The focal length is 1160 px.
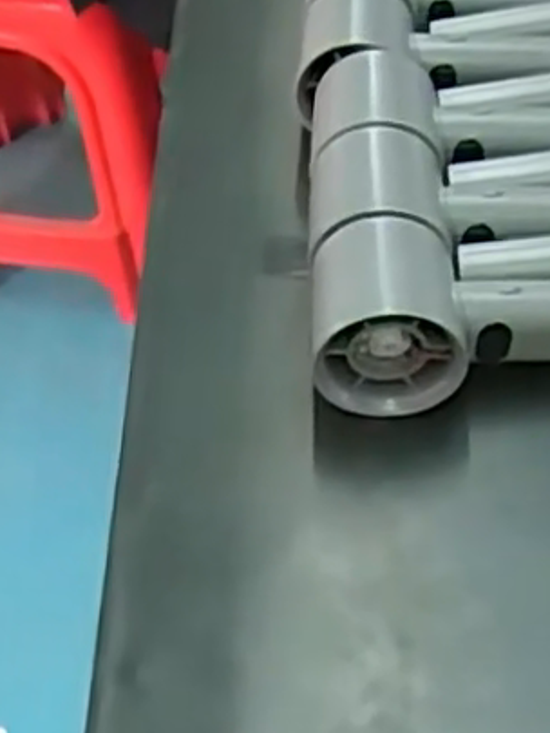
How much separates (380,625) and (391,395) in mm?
98

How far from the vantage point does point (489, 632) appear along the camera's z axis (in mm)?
384

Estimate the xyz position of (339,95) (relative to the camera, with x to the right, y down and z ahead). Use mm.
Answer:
(29, -121, 520)

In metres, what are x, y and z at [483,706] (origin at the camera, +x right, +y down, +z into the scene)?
(0.067, 0.108, 0.367)

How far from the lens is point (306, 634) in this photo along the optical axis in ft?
1.266

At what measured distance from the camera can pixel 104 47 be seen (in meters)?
1.226

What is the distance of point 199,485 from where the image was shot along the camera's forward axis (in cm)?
44.4

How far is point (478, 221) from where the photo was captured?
46.5cm

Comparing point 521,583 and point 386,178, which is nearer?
point 521,583

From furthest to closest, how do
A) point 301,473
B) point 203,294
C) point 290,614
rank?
1. point 203,294
2. point 301,473
3. point 290,614

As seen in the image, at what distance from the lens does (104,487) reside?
1.531 meters

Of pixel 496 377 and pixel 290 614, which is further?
pixel 496 377

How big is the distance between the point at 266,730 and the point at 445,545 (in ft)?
0.301

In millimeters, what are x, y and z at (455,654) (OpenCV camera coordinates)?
(59, 94, 378)

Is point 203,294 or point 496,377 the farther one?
point 203,294

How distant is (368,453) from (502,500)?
0.177ft

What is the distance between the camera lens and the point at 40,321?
1560mm

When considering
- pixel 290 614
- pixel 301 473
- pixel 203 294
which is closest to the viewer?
pixel 290 614

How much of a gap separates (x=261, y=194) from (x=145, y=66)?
742 millimetres

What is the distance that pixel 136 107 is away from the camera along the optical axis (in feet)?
4.177

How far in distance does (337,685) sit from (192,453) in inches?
4.71

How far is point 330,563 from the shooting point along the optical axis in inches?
15.90
